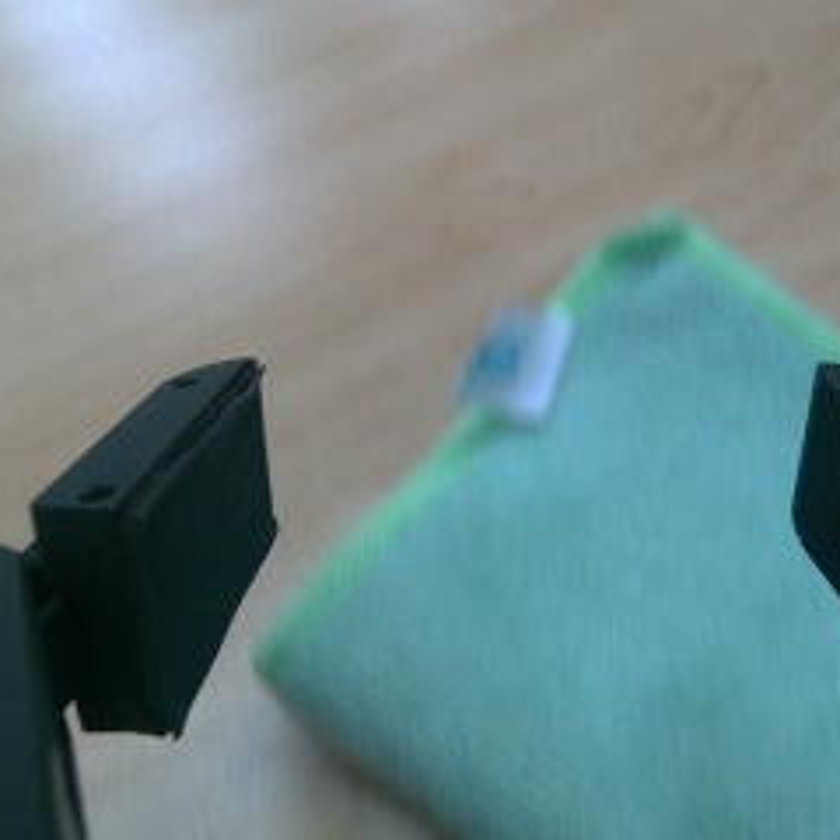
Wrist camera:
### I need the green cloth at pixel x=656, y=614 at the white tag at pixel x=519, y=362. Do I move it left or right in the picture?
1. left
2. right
1.

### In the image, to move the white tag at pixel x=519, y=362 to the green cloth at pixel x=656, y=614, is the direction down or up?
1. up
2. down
2.

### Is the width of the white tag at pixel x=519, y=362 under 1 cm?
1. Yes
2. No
2.

